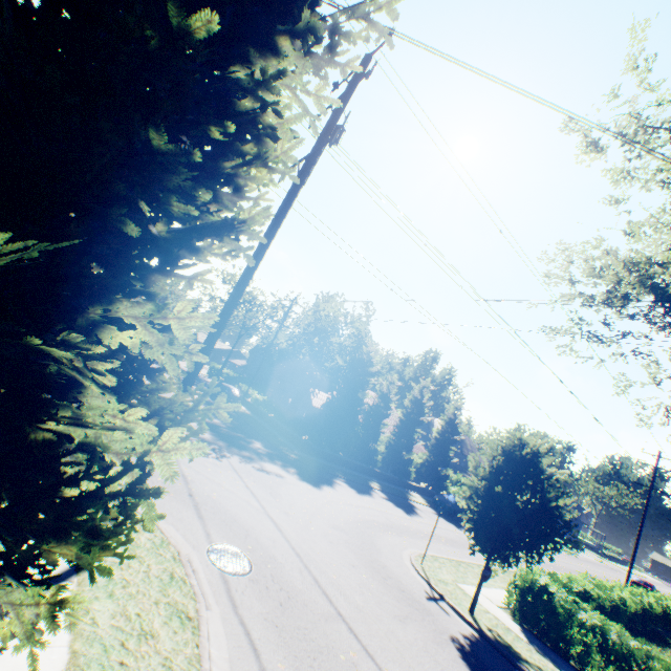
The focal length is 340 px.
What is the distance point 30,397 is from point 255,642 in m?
5.73

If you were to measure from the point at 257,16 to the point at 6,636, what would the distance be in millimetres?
5806

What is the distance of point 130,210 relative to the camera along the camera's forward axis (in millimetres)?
2986

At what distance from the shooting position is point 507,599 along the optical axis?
42.5 feet

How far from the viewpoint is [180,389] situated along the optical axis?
148 inches

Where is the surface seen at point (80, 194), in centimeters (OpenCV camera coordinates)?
(-181, -100, 238)

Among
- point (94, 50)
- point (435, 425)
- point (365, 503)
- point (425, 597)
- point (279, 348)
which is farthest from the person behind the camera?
point (435, 425)

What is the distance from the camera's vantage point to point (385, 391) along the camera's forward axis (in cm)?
3231

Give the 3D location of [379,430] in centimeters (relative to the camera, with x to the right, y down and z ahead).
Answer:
(392, 856, 3025)

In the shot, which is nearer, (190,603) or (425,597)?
(190,603)

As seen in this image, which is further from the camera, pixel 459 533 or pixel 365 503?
pixel 459 533

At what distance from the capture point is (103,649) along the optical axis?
4371mm

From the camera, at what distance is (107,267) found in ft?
10.8

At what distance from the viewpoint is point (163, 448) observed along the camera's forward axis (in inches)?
105

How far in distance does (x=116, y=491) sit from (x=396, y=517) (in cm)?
2031

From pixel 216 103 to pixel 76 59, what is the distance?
4.12ft

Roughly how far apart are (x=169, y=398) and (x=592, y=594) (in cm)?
2101

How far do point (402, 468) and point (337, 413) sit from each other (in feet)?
30.7

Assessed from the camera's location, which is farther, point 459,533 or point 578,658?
point 459,533

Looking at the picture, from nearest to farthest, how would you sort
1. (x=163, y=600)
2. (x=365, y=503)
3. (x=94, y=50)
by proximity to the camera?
(x=94, y=50), (x=163, y=600), (x=365, y=503)

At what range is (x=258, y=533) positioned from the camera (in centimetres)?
968

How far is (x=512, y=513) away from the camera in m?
10.9

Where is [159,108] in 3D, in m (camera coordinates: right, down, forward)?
(-1.62, -2.09, 3.10)
